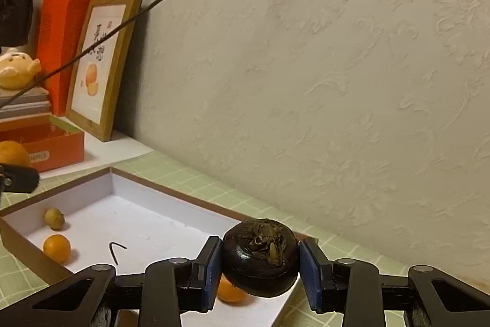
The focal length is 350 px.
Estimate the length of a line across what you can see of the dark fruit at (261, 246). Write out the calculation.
Actual size ≈ 3.2 cm
Opposite edges: (261, 219), (261, 297)
Apparent size = 297 − 219 = 78 px
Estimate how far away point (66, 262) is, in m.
0.341
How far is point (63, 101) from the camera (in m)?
0.864
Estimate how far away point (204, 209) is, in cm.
45.4
